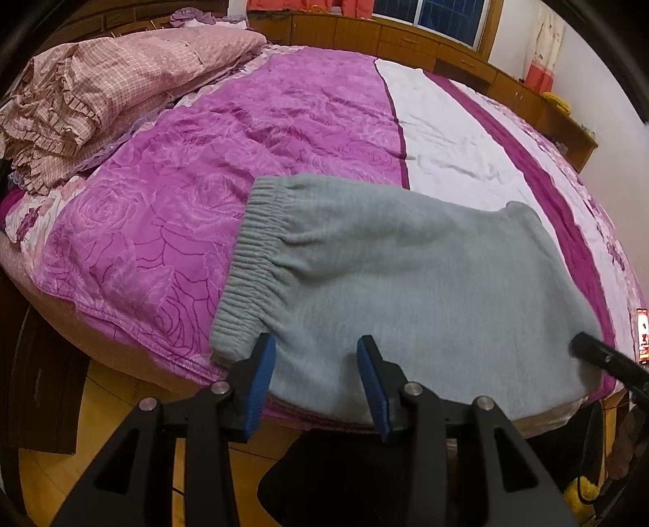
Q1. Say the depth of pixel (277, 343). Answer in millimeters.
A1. 129 millimeters

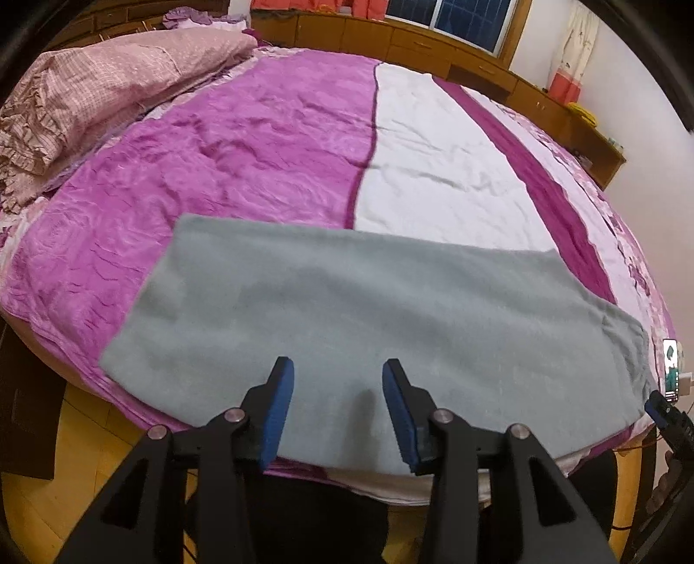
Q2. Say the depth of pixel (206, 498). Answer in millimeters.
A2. 43 millimeters

